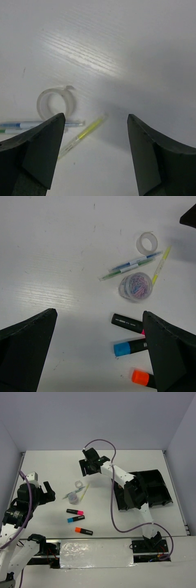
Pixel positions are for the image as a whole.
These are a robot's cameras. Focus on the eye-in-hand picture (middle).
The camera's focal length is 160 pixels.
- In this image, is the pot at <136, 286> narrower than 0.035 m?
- no
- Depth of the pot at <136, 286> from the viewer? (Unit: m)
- 0.331 m
